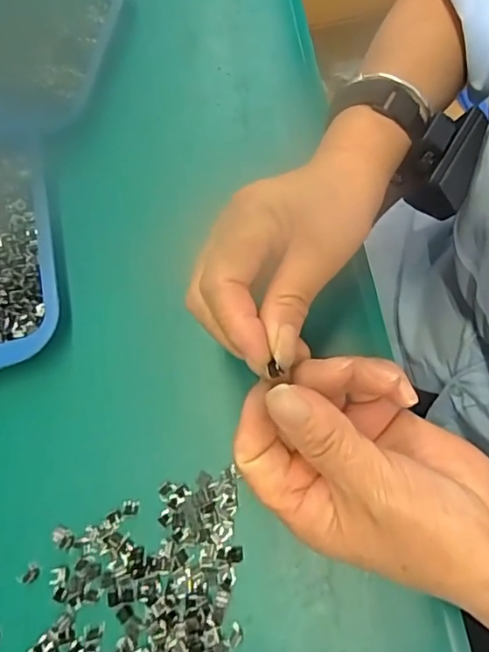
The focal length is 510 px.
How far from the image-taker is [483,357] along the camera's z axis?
36.8cm

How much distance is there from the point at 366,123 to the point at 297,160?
0.083 metres

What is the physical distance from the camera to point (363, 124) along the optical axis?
0.873 ft

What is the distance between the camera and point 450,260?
0.427 meters

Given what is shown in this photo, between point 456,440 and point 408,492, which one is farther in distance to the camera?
point 456,440

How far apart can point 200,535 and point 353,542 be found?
100 millimetres

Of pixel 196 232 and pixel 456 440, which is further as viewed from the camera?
pixel 196 232

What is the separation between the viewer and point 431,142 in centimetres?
26.5

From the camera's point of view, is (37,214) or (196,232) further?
(196,232)

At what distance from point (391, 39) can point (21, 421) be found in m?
0.320

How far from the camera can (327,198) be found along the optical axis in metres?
0.232

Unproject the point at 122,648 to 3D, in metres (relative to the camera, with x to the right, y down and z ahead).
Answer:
(-0.053, 0.143, 0.289)

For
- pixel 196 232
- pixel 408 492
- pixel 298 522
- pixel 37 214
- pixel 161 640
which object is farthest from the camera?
pixel 196 232

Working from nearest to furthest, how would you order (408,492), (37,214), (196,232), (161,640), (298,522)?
(408,492) → (298,522) → (161,640) → (37,214) → (196,232)

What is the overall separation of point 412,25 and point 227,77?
138 millimetres

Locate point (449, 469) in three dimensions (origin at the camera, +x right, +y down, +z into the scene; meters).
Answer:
(0.090, 0.059, 0.232)

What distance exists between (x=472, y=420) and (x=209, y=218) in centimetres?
24.8

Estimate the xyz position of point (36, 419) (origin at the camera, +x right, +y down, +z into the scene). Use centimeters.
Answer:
(-11.4, 4.6, 32.6)

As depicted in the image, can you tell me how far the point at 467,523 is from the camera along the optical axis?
0.682ft

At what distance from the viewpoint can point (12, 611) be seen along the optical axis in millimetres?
301

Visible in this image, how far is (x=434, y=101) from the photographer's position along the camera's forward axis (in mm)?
312

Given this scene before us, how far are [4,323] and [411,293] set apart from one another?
31.1cm

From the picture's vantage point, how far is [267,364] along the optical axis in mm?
220
